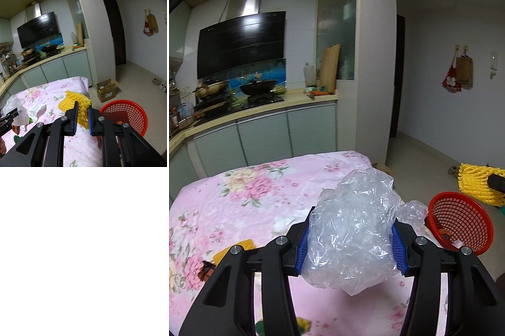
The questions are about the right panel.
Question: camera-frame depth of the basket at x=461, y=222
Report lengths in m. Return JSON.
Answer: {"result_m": 0.352}

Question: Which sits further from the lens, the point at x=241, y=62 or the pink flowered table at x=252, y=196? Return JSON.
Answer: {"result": "point at x=241, y=62"}

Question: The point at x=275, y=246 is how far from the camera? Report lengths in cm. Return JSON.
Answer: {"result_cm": 7.0}

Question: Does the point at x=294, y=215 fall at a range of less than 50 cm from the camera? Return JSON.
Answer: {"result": true}

